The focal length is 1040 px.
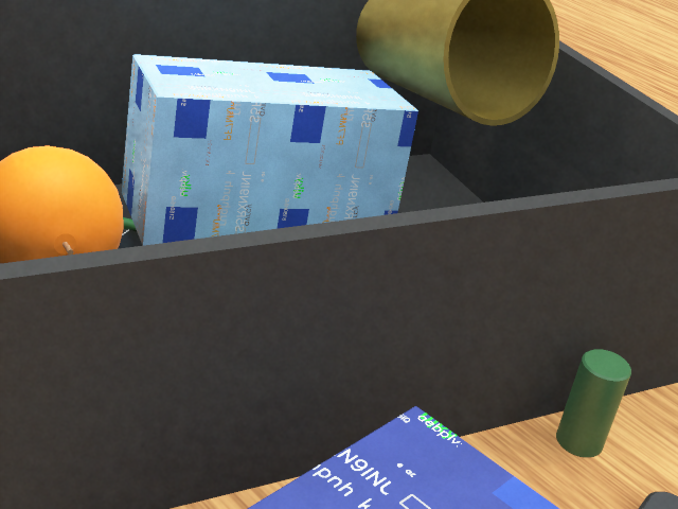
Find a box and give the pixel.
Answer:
[259, 146]

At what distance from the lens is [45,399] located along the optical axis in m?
0.353

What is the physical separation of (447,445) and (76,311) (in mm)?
139

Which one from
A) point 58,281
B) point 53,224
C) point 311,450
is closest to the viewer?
point 58,281

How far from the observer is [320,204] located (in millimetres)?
547

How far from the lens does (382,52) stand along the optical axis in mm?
561

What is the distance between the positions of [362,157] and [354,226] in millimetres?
167

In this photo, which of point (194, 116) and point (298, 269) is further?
point (194, 116)

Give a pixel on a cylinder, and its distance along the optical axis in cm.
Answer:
[593,403], 45.8 cm

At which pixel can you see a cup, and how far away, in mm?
[481, 56], 578 mm

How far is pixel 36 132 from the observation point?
0.574 metres

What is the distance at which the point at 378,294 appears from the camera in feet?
1.312

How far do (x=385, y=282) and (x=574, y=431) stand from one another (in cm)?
13.3

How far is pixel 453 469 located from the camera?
36.5 centimetres

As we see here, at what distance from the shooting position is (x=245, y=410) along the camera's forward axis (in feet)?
1.315

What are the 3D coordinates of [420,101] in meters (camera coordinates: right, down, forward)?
(0.054, -0.101, 0.686)

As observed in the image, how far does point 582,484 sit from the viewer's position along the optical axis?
1.507 ft

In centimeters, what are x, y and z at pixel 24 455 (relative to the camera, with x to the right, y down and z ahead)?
(-11.0, 7.0, 36.3)

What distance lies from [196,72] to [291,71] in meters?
0.058

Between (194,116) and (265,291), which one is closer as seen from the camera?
(265,291)
